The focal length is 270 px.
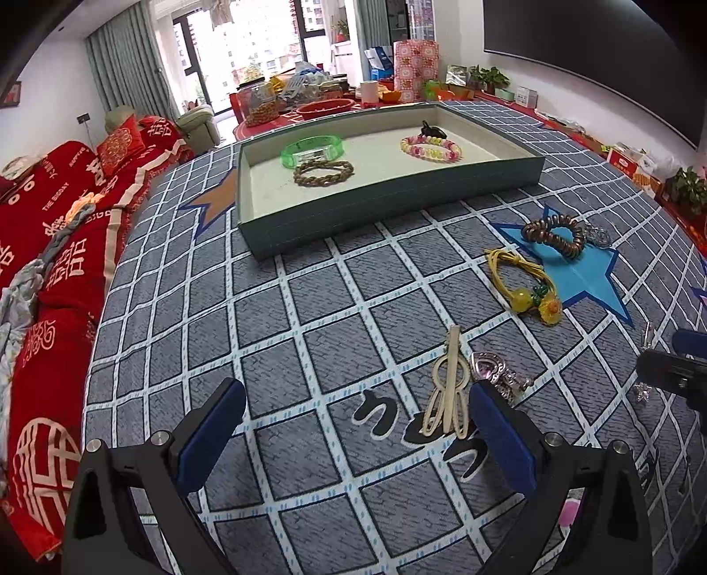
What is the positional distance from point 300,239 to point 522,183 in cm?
21.9

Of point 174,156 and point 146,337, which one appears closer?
point 146,337

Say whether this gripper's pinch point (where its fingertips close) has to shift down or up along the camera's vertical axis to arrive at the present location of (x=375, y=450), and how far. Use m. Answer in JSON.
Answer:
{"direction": "down", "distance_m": 0.030}

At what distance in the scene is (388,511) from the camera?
9.1cm

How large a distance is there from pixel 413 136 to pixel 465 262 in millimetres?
240

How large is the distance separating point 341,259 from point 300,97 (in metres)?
1.230

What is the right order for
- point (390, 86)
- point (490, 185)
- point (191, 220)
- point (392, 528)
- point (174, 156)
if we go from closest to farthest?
point (392, 528) → point (490, 185) → point (191, 220) → point (174, 156) → point (390, 86)

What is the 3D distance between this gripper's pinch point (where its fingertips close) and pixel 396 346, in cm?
2.5

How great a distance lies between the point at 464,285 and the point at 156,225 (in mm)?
344

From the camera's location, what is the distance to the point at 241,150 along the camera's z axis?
0.271 metres

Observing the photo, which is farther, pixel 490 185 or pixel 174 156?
pixel 174 156

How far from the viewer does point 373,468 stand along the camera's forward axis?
103 millimetres

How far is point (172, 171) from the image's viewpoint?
1.247ft

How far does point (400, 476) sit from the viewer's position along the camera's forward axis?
10.0cm

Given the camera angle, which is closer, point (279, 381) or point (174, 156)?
point (279, 381)

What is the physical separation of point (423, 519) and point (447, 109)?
17.35 inches

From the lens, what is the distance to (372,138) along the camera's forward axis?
31.0 centimetres

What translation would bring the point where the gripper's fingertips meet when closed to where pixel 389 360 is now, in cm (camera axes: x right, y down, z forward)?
(1.7, -0.6, 0.4)

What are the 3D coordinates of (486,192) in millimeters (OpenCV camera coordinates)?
(118, -100, 213)

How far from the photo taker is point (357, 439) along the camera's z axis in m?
0.113

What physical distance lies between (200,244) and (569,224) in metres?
0.319

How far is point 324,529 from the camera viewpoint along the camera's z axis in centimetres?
8.7

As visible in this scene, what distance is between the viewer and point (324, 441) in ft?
0.371

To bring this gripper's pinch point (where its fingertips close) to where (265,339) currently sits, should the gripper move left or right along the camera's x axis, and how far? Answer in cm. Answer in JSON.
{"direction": "left", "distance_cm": 5.2}

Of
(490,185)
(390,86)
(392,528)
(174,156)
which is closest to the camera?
(392,528)

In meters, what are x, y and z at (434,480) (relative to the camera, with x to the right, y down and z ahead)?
(0.033, 0.076, 0.096)

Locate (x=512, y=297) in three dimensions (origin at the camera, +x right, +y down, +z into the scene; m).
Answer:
(0.089, -0.003, 0.138)
